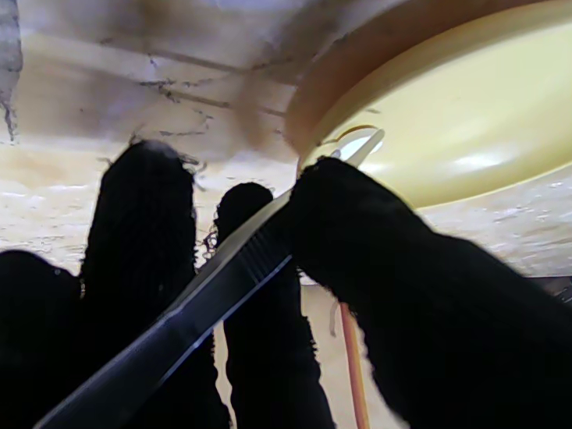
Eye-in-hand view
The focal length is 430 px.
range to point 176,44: 0.103 m.
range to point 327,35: 0.112 m.
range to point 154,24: 0.096 m.
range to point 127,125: 0.129 m.
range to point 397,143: 0.148 m.
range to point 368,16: 0.109 m.
